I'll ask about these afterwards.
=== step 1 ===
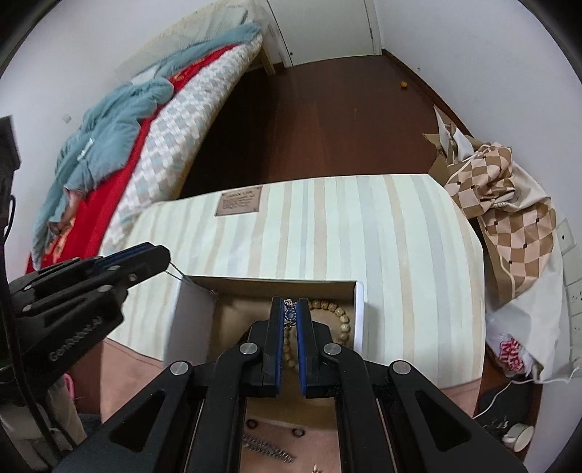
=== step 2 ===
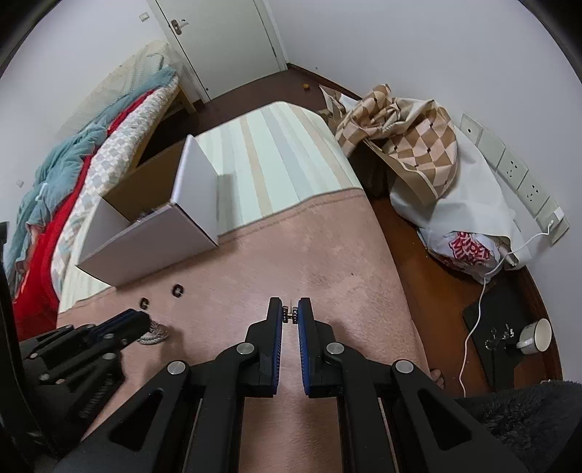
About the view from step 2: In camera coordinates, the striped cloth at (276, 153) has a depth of 26.6 centimetres.
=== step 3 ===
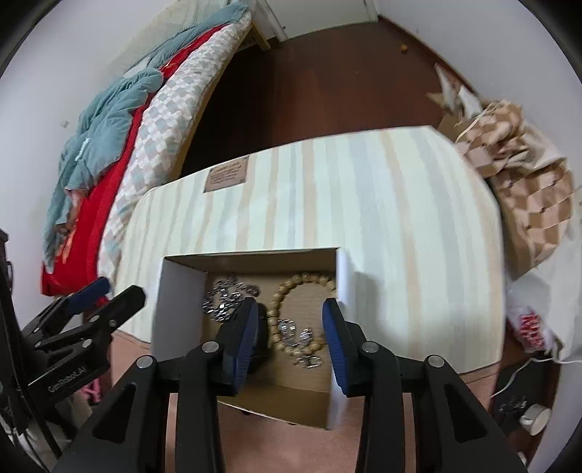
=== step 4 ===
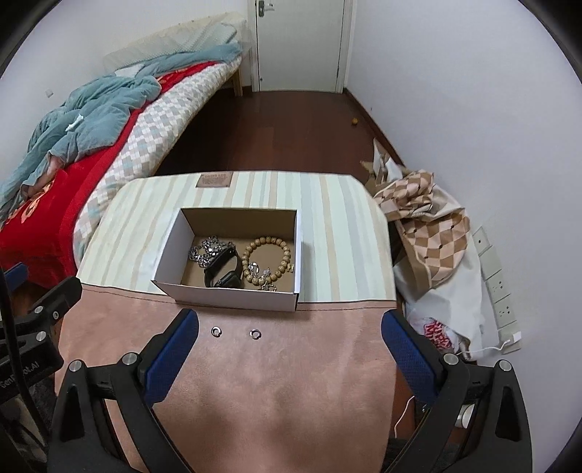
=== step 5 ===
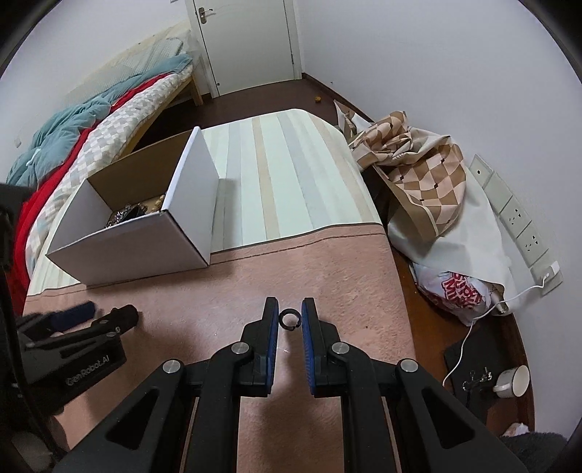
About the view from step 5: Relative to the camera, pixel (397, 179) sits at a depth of 60.3 centimetres.
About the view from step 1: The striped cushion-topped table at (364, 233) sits 25.4 centimetres from the camera.
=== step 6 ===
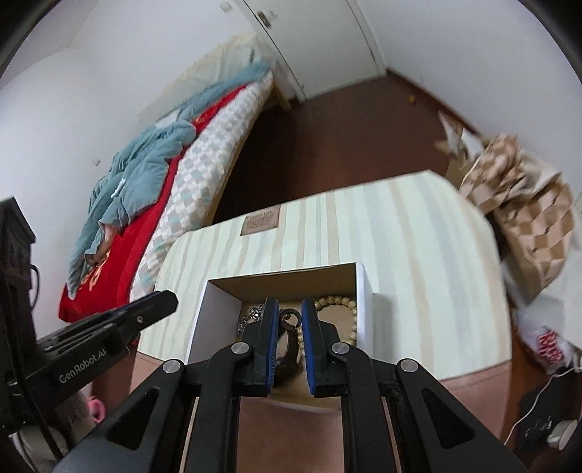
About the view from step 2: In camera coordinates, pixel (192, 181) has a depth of 19.5 centimetres.
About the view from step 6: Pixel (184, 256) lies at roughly 43.7 centimetres from the camera.
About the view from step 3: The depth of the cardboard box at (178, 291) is 21.7 centimetres.
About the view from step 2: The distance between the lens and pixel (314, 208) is 20.9 centimetres.
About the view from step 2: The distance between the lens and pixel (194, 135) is 144.7 centimetres.
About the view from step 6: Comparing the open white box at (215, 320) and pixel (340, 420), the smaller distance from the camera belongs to pixel (340, 420).
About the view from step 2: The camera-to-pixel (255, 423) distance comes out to 12.7 centimetres.
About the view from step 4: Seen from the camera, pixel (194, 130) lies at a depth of 143.1 centimetres.
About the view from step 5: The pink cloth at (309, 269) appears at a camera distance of 16.8 centimetres.
